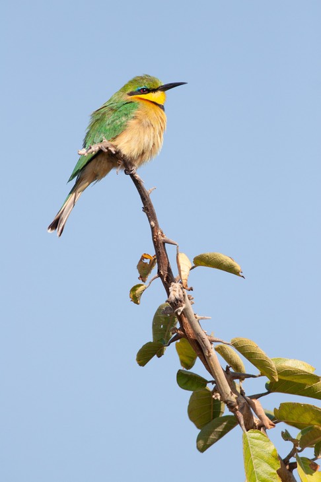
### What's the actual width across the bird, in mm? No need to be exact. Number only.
46

